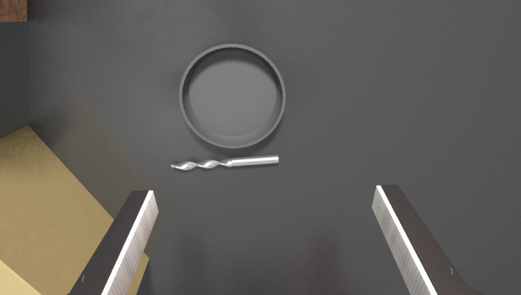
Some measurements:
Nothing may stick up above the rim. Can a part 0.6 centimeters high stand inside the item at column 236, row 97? Yep
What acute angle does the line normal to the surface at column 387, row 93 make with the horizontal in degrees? 90
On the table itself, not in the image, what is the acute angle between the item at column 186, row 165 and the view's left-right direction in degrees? 3
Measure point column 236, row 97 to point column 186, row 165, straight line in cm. 4.8
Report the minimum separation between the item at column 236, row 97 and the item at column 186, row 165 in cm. 1.1
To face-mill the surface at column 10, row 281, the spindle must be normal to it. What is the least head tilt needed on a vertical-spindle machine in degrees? 0
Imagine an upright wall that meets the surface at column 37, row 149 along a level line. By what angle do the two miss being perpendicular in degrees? 90
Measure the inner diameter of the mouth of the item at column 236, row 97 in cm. 5.0
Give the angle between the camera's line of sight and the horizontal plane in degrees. 67
